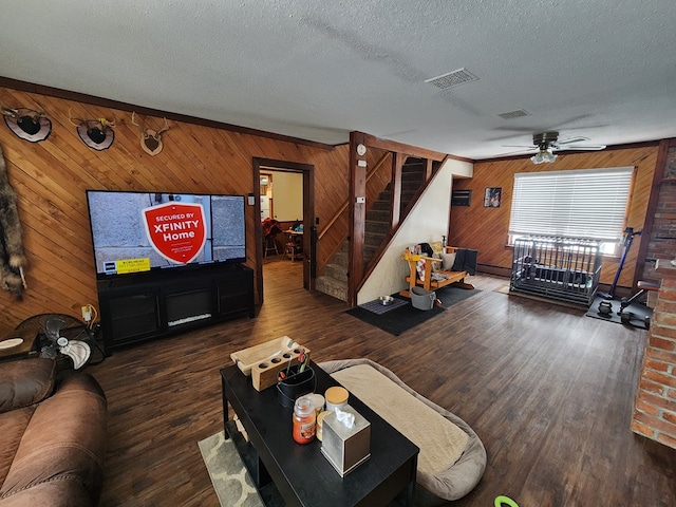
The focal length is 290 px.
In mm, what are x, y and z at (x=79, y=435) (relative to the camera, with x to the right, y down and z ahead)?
(-1223, 863, 1358)

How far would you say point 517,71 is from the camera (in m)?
2.09

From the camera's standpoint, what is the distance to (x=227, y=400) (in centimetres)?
178

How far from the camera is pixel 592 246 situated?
4.32 meters

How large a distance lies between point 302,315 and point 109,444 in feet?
7.73

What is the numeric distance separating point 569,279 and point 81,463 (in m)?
5.89

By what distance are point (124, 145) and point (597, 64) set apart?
4177 mm

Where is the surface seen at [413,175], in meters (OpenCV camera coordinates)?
(1.56, -1.60, 5.92)

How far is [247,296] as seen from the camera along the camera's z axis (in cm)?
368

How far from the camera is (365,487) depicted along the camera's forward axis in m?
1.06

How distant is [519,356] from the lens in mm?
2975

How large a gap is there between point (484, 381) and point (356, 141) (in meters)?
3.25

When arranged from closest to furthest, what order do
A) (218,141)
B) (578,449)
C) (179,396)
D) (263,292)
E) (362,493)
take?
1. (362,493)
2. (578,449)
3. (179,396)
4. (218,141)
5. (263,292)

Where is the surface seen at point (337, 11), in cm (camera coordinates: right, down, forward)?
(0, -124, 147)

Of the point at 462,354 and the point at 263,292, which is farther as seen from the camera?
the point at 263,292

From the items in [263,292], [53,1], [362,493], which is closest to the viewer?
[362,493]

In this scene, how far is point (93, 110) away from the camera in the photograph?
2844mm

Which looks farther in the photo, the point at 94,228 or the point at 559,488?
the point at 94,228

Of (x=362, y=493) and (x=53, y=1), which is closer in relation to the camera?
(x=362, y=493)

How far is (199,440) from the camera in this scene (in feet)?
6.07

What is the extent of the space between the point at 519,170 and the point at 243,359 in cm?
642

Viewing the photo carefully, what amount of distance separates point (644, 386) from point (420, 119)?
119 inches

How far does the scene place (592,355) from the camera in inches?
118
